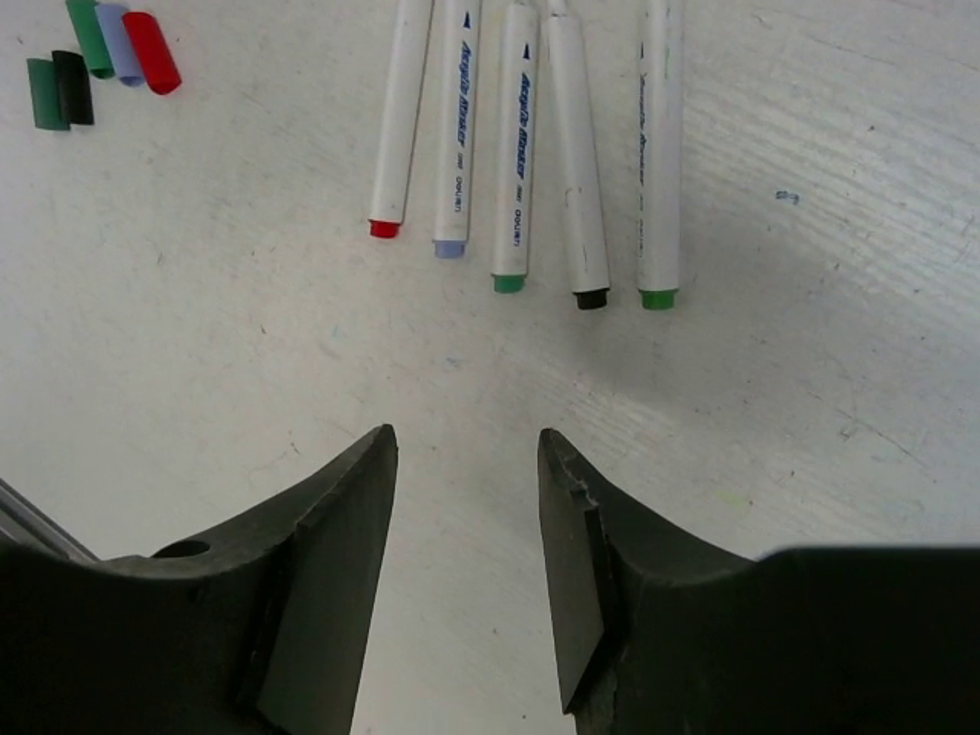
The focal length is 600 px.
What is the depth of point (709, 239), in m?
0.194
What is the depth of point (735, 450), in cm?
20.6
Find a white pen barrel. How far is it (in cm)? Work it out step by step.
Position in the image: (662, 52)
Endpoints: (640, 155), (680, 155)
Apparent span = 680 - 640 = 40 px
Actual span ~ 1.2 cm
Distance = focal length * actual span / apparent span = 600 * 1.2 / 40 = 18.0 cm
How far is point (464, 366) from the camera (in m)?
0.238
